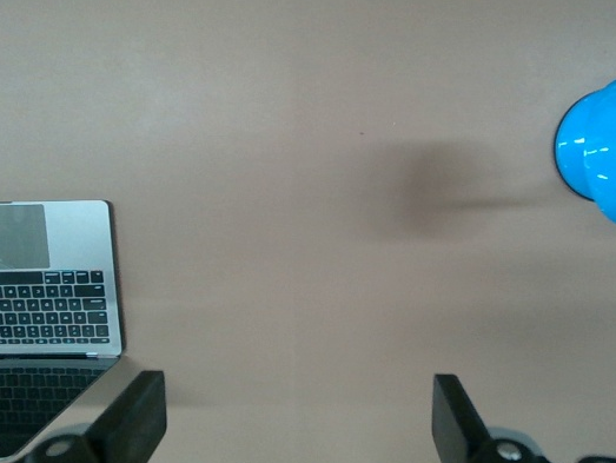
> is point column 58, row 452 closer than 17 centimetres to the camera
yes
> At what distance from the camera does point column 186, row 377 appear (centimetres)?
63.6 centimetres
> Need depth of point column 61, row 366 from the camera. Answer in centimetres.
61.2 centimetres
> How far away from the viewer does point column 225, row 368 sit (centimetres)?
62.9 centimetres
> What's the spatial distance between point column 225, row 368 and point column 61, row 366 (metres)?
0.209 metres
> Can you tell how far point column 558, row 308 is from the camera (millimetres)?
582 millimetres
